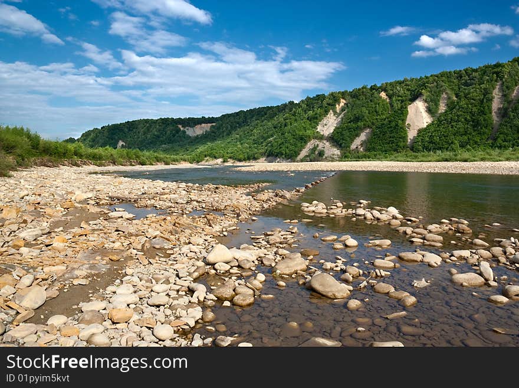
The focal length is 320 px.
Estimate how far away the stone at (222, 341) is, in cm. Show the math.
Edge pixels: (214, 341), (231, 341)
Actual span ≈ 25.2 cm
Apparent span = 231 - 214 = 17 px
Distance from the camera = focal length × actual span / apparent span = 320 × 25.2 / 17 = 474.4 cm
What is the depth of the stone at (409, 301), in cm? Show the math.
Edge pixels: (400, 301), (417, 301)
Actual span ≈ 31.9 cm
Apparent span = 417 - 400 = 17 px
Distance from the camera = focal length × actual span / apparent span = 320 × 31.9 / 17 = 600.5 cm
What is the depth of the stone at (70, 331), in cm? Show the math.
Edge pixels: (59, 331), (79, 331)
Actual span ≈ 28.0 cm
Apparent span = 79 - 59 = 20 px
Distance from the camera = focal length × actual span / apparent span = 320 × 28.0 / 20 = 448.0 cm
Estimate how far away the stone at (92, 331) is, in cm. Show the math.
Edge pixels: (79, 338), (103, 326)
Actual span ≈ 38.9 cm
Apparent span = √((103 - 79)² + (338 - 326)²) = 27 px
Distance from the camera = focal length × actual span / apparent span = 320 × 38.9 / 27 = 461.0 cm
